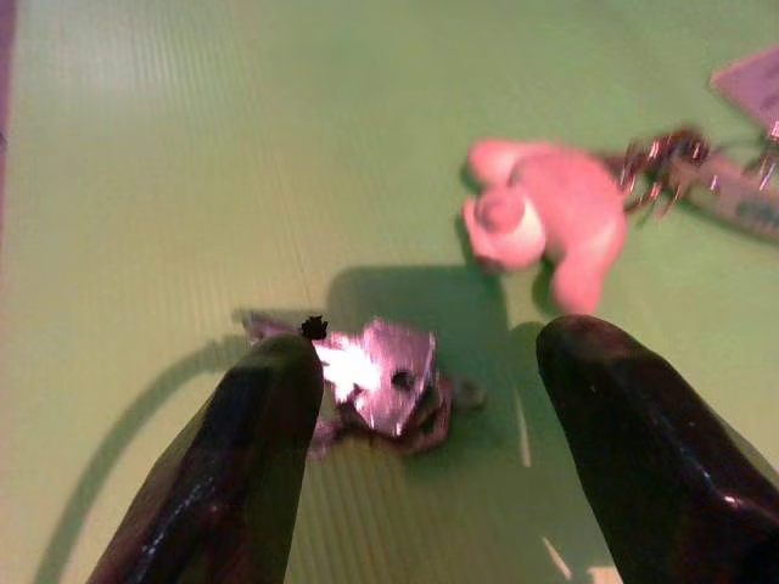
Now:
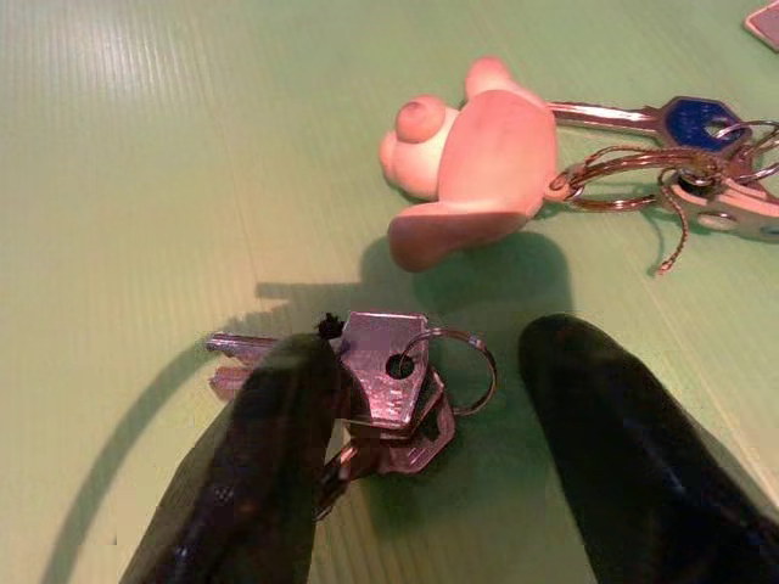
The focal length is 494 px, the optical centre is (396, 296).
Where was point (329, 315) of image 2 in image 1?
moved
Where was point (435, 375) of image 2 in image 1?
moved
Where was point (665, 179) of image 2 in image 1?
moved
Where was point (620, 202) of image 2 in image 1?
moved
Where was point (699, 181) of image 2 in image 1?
moved
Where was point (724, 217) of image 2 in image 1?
moved
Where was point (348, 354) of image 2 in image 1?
moved
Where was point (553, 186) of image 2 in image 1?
moved
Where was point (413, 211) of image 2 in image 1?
moved
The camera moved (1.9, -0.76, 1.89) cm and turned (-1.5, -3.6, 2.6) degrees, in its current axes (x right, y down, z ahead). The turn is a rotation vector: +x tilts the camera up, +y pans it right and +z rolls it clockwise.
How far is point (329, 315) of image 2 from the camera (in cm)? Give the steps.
In image 1: it moved, so can't triangulate
Depth ≈ 11.4 cm
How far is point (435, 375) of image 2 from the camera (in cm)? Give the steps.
In image 1: it moved, so can't triangulate
Depth ≈ 10.2 cm
